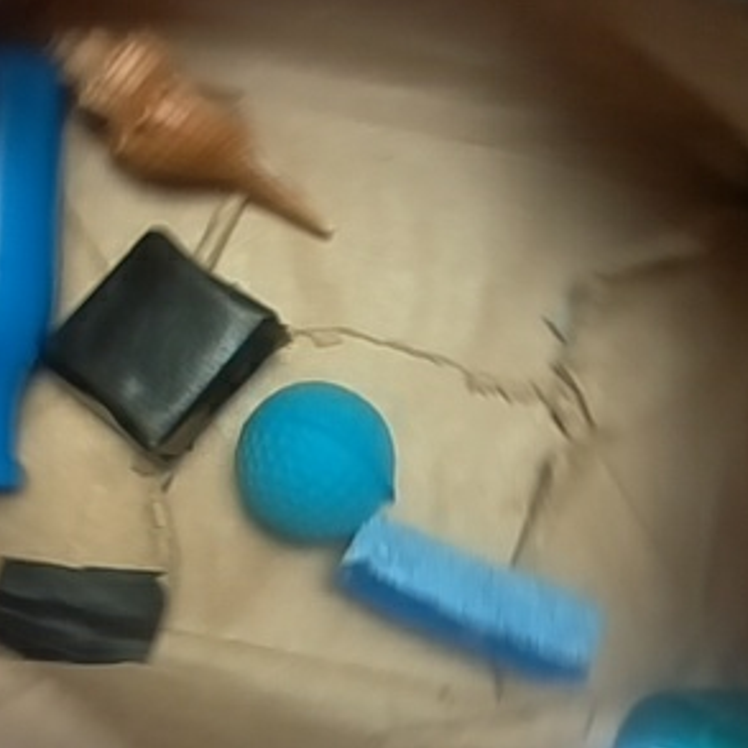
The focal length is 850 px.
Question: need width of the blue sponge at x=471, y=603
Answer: 2.2 cm

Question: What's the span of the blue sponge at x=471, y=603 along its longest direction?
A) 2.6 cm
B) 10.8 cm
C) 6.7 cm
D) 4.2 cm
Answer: C

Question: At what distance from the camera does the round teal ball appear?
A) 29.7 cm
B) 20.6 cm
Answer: B

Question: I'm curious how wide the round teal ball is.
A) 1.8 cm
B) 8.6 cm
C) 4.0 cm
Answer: C

